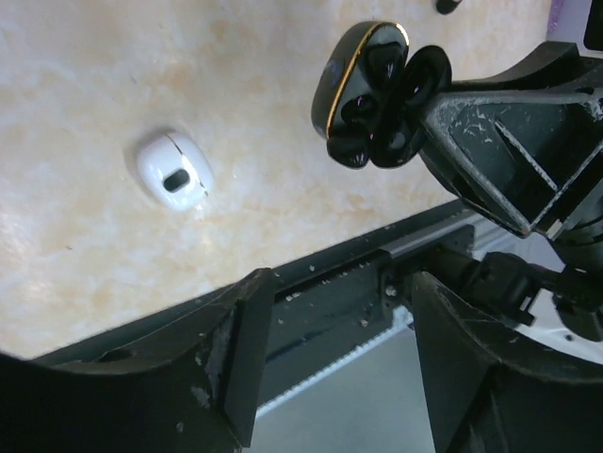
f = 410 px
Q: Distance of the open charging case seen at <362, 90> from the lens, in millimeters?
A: 163 mm
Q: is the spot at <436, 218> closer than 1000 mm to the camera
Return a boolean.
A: true
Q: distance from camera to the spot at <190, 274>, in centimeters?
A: 35.1 cm
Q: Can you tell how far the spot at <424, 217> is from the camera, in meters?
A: 0.525 m
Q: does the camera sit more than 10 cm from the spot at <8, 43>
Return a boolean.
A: true
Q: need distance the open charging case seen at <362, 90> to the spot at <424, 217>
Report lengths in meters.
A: 0.390 m
